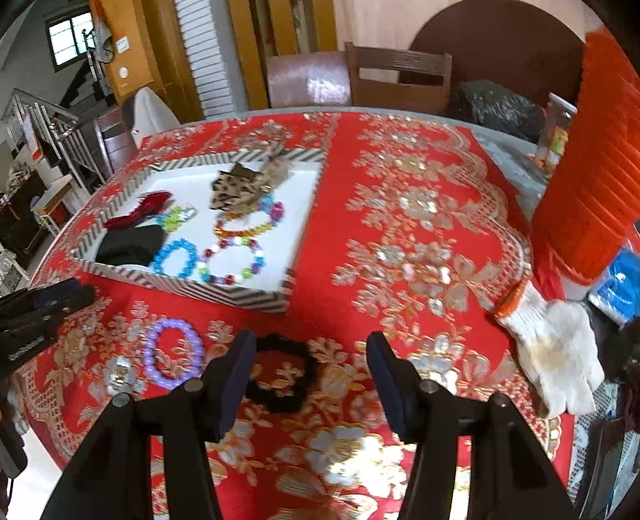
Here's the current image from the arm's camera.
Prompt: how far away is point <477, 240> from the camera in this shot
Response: 25.1 centimeters

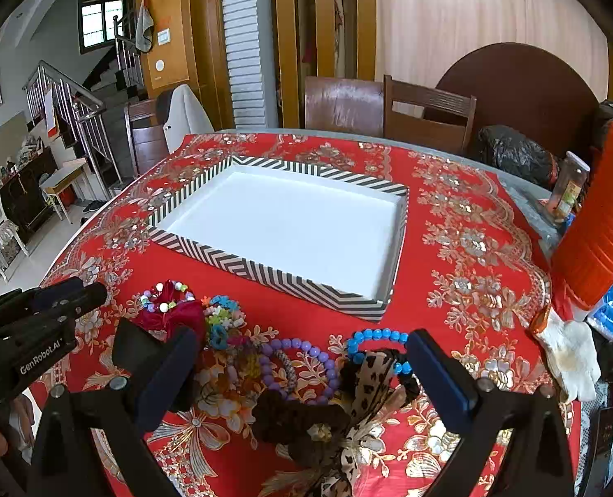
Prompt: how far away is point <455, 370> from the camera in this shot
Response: 7.1 centimeters

